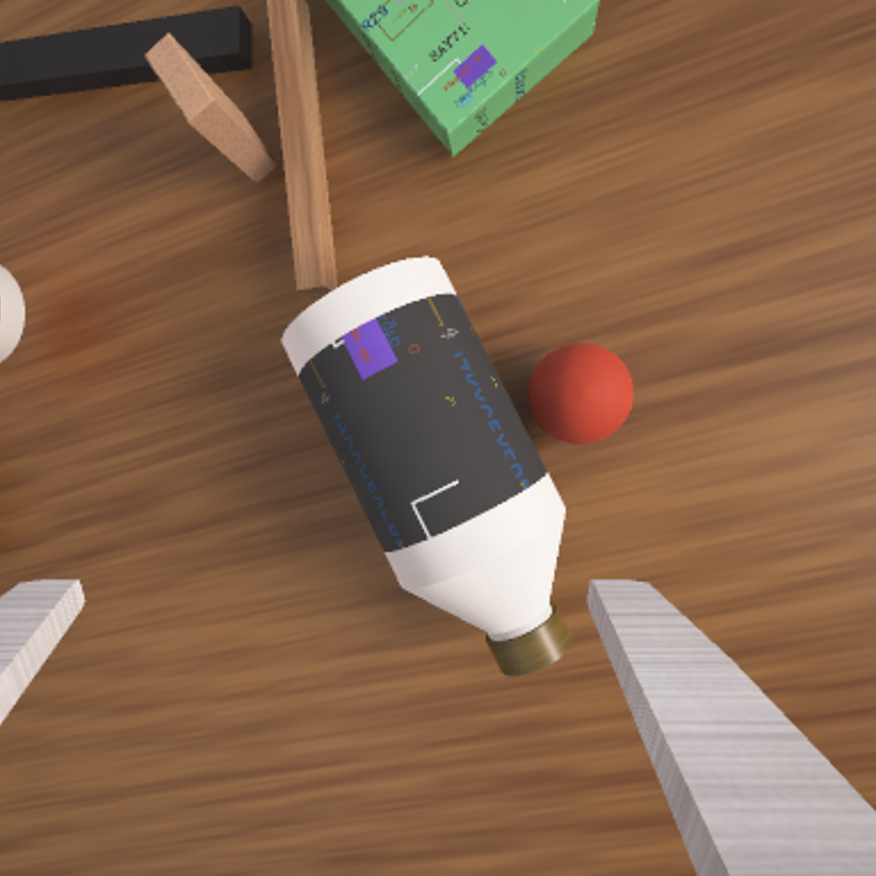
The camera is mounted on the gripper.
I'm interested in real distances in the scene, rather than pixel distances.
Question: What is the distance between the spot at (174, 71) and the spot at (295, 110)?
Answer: 52 millimetres

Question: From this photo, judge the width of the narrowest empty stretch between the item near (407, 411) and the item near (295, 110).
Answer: 20 millimetres

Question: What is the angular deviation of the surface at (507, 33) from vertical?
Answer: 90°

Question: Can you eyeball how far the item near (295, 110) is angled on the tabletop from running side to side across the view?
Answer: 84°

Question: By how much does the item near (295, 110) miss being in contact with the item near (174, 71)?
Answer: 10 millimetres

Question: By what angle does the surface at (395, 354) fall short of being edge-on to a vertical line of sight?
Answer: 77°

